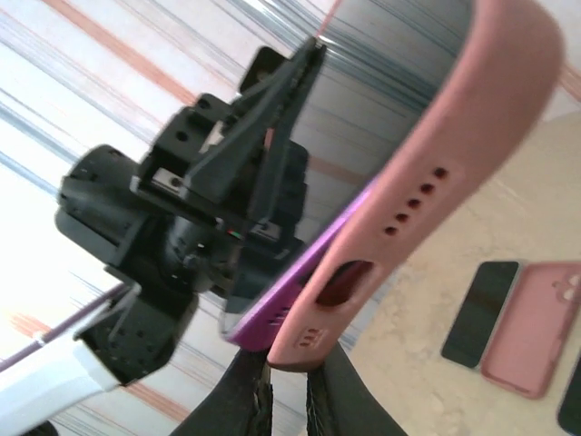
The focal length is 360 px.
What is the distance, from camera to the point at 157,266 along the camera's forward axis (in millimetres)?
257

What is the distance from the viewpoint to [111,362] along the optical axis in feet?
0.882

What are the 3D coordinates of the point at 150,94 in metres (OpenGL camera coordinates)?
(-0.274, 0.239, -0.705)

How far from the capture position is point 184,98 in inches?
28.18

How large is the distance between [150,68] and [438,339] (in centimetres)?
70.4

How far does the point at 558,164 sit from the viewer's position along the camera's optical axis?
50.1cm

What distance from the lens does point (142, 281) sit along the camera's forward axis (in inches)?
9.97

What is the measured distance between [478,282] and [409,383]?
170 mm

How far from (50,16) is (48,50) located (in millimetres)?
65

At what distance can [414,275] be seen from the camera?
2.160ft

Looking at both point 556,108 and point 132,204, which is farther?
point 556,108

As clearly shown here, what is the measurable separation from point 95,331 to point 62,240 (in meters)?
0.495

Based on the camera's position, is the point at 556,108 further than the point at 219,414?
Yes

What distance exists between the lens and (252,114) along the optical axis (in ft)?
0.485

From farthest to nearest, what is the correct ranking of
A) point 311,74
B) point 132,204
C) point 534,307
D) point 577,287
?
point 534,307
point 577,287
point 132,204
point 311,74

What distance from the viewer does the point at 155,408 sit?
2.278ft

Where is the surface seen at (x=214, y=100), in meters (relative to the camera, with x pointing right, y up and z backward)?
(-0.041, 0.065, -0.200)
